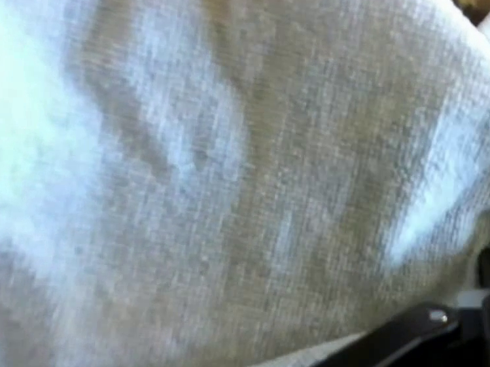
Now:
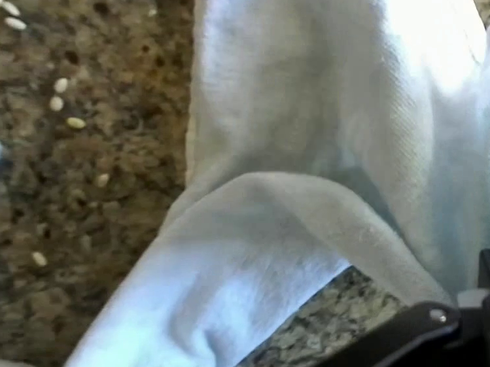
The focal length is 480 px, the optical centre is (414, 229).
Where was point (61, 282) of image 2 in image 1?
out of view
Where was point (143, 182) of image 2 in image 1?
out of view
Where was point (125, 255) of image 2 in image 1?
out of view
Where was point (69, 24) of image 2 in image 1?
out of view
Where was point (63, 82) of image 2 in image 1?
out of view
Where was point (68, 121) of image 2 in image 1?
out of view
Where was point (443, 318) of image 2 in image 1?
on the gripper
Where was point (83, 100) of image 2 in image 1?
out of view
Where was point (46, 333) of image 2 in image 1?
out of view
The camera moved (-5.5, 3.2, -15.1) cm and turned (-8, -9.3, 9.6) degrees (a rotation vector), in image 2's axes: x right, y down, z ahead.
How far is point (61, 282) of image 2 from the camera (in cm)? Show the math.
Match in image 1: out of view, so can't triangulate
Estimated depth ≈ 30.4 cm
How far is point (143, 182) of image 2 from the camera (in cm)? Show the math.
Match in image 1: out of view, so can't triangulate
Estimated depth ≈ 29.0 cm
